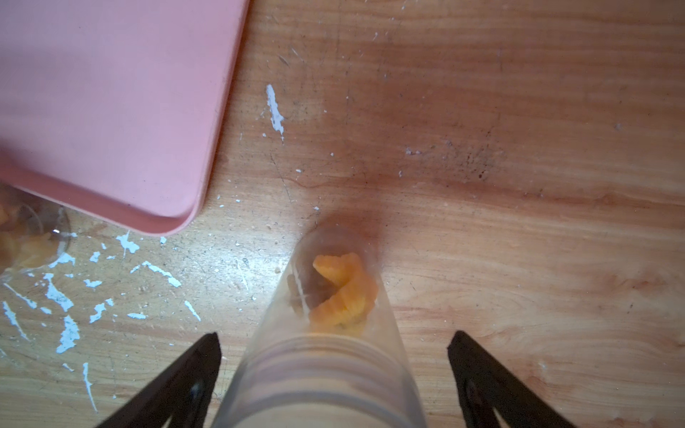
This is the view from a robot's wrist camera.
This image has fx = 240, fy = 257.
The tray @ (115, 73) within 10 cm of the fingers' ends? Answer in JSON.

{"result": false}

